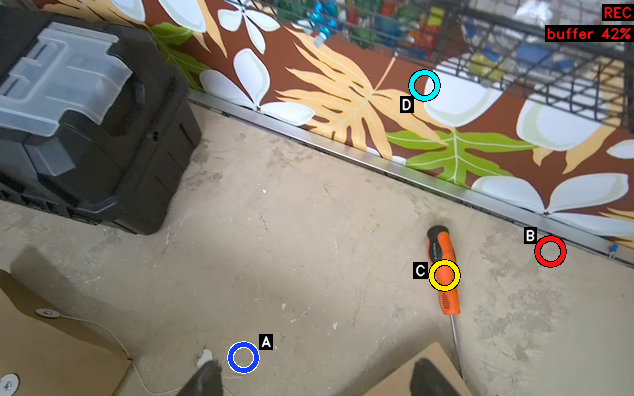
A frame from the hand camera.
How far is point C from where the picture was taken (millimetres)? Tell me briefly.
About 367 millimetres.
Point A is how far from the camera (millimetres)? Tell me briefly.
Estimated at 346 millimetres.
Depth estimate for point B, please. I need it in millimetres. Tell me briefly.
Close to 408 millimetres.
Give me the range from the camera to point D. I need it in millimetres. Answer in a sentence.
That's 358 millimetres.
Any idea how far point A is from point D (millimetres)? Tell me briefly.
Looks like 386 millimetres.
